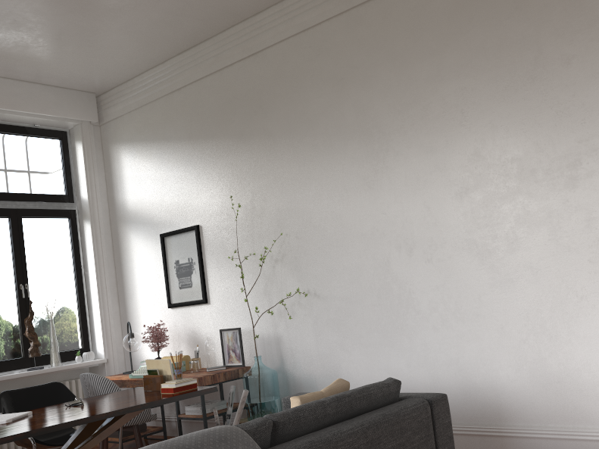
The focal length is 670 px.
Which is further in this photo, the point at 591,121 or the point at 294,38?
the point at 294,38

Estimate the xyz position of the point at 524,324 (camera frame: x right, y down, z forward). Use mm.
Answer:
(1580, 701, 4637)

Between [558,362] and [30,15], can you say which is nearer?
[558,362]

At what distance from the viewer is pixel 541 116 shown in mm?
4579

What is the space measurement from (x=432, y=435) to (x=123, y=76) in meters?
5.45

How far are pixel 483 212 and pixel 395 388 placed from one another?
1.60m

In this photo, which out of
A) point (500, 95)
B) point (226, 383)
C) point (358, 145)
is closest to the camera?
point (500, 95)

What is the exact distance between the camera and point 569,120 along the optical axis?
4.45 m

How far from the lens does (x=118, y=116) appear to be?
26.0 feet

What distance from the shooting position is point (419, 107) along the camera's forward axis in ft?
17.1

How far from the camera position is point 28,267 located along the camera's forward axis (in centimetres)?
752

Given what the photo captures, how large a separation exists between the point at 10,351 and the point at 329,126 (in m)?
4.23

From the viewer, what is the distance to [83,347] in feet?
25.6

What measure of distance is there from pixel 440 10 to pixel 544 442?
323cm

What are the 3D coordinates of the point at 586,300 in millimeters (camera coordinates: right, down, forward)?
(1896, 504, 4356)

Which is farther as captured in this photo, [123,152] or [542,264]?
[123,152]

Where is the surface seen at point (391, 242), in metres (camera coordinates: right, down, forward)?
(0.74, 0.15, 5.38)

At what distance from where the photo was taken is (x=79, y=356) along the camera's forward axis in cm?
755

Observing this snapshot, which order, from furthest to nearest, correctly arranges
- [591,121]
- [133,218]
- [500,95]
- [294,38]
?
[133,218], [294,38], [500,95], [591,121]

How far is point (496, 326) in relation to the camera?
4.78 metres

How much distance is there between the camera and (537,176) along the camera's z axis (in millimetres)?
4593

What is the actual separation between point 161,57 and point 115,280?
2640 millimetres

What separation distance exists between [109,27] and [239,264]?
2493 mm
